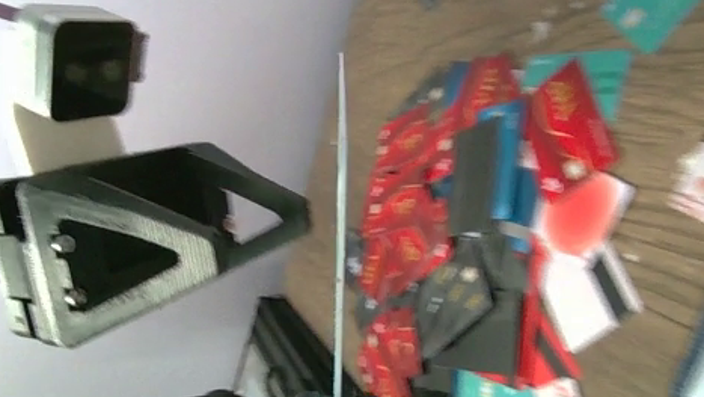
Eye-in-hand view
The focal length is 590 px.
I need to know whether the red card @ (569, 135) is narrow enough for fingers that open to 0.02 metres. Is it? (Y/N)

N

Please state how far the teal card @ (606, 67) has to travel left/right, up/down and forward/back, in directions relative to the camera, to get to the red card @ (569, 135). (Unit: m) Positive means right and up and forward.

(-0.018, -0.039, 0.013)

